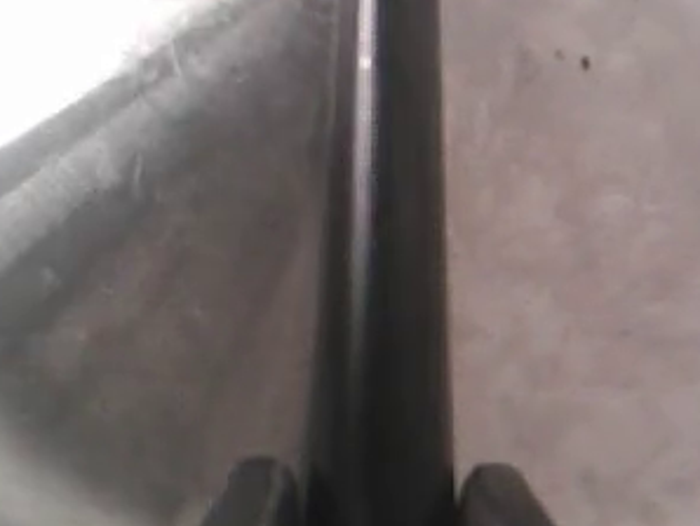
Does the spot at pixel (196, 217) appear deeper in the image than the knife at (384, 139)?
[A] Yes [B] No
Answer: [A] Yes
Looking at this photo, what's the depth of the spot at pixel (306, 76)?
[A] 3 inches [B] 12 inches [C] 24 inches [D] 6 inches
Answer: [D] 6 inches
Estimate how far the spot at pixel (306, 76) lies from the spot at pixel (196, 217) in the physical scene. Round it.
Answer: 1 inch.
